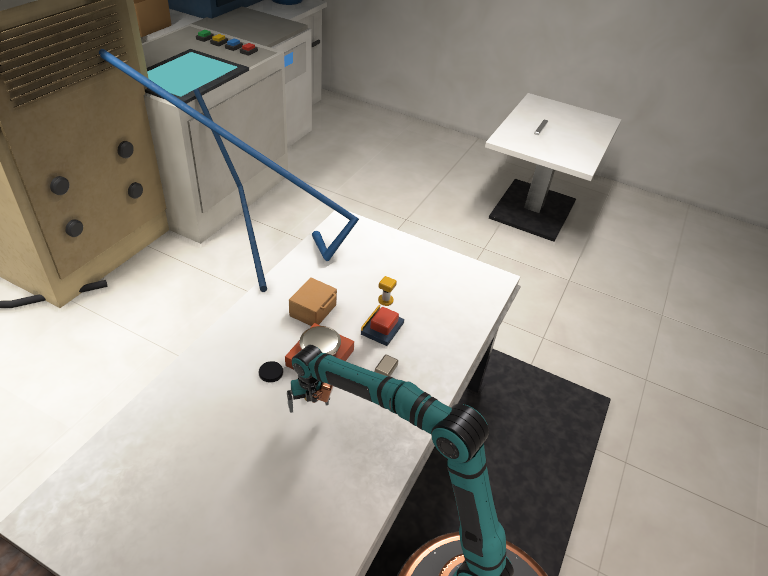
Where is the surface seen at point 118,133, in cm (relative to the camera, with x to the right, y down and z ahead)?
(-145.5, -84.7, 326.6)

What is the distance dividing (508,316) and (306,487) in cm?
207.1

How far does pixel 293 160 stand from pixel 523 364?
2510mm

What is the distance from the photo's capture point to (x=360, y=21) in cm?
513.2

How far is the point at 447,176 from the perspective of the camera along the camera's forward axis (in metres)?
4.74

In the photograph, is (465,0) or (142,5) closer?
(142,5)

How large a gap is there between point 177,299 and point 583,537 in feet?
8.19

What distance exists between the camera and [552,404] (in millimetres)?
3133

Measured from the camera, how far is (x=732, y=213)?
15.096ft

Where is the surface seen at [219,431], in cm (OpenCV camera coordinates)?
(-54.8, 47.8, 198.5)

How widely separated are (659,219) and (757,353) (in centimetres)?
133.8

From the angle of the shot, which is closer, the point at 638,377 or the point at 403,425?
the point at 403,425

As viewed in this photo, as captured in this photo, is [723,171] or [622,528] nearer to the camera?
[622,528]

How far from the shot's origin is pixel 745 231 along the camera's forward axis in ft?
14.76

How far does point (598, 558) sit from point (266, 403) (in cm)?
161.1

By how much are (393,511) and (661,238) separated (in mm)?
3345

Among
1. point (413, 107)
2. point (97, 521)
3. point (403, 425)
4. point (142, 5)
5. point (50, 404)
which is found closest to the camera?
point (97, 521)

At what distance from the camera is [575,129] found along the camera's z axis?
4.07 meters

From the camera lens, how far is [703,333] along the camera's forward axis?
364.5cm

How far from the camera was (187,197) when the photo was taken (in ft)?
12.05

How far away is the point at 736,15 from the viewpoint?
386.6 cm

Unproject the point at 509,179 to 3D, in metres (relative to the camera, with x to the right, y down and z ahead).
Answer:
(1.007, -0.870, 4.779)

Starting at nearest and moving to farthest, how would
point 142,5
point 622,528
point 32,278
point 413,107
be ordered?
point 622,528
point 32,278
point 142,5
point 413,107
